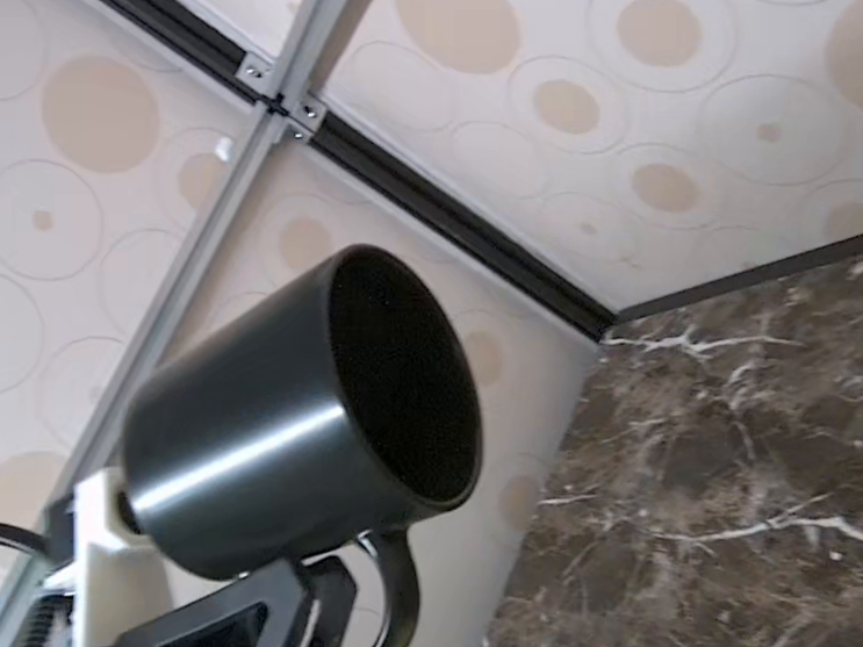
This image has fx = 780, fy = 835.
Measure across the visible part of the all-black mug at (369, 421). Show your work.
Physical size ≈ 11.1 cm
Opposite edges: (214, 578), (455, 336)
Size in pixels = √((455 − 214)² + (578 − 336)²) = 342 px
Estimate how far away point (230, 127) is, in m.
0.78
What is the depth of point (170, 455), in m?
0.24
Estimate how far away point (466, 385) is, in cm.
26.8
